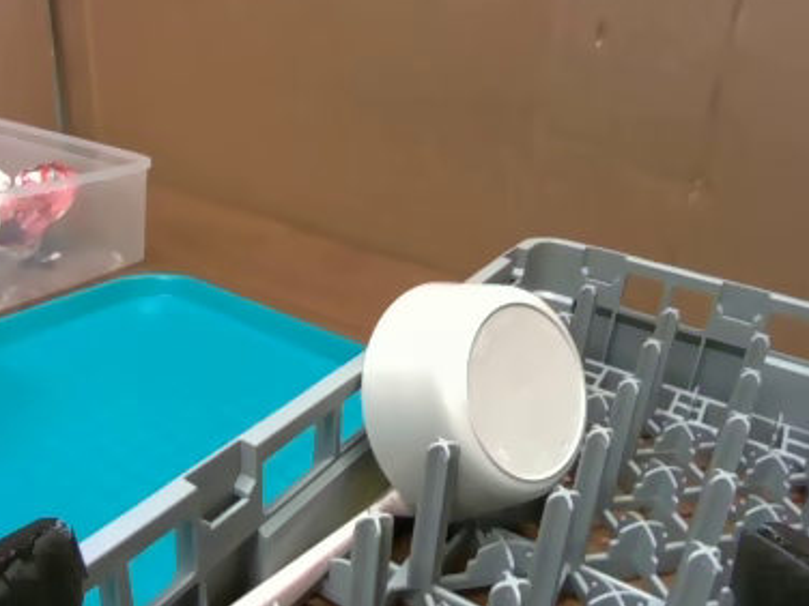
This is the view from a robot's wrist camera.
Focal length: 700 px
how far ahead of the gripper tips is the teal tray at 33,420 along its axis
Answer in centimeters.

28 cm

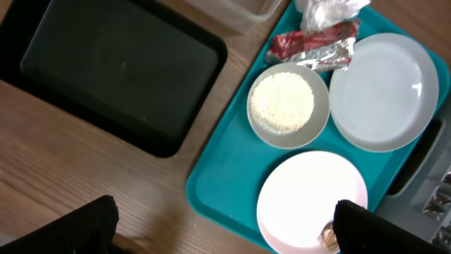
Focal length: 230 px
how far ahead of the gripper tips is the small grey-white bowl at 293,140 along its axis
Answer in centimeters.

24 cm

